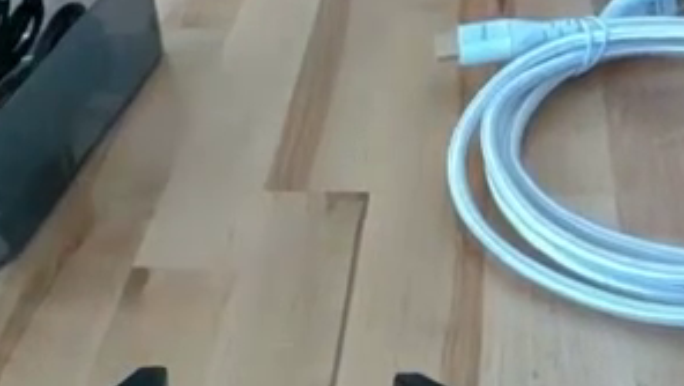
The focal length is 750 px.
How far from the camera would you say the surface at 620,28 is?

Its depth is about 33.1 centimeters.

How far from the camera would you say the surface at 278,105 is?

Its depth is about 35.8 centimeters.

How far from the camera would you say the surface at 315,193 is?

Its depth is about 31.1 centimeters.

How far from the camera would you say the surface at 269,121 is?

Its depth is about 34.9 centimeters.

